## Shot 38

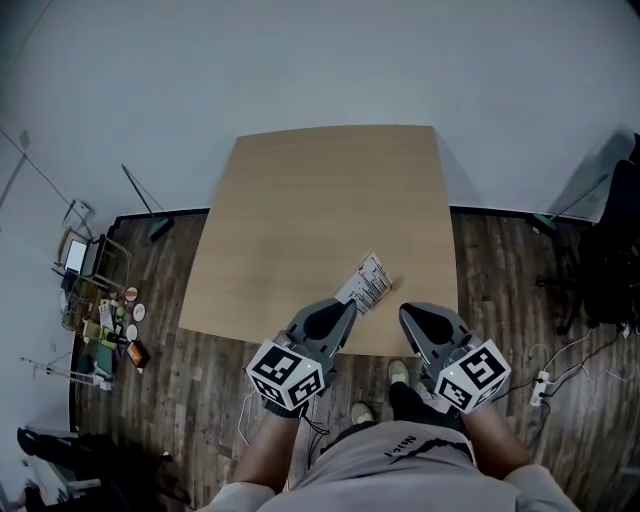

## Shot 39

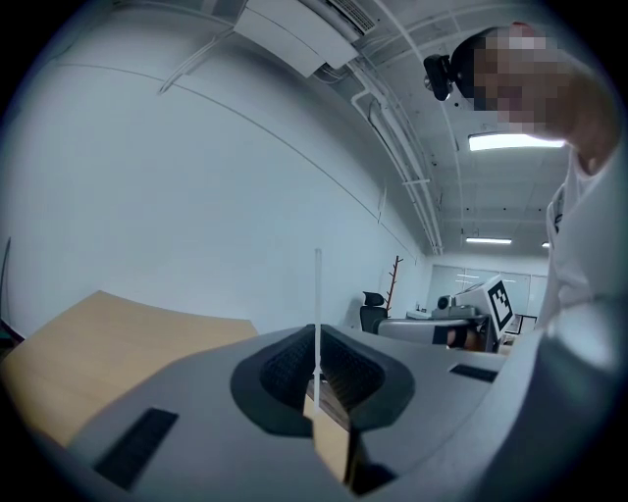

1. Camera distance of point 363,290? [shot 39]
Around 1.79 m
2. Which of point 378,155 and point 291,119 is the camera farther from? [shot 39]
Point 378,155
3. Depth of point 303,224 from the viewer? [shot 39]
Around 1.14 m
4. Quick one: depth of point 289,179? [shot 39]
Around 1.03 m
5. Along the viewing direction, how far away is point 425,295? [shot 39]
Around 3.99 m
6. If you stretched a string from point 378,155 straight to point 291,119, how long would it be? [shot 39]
Around 1.47 m
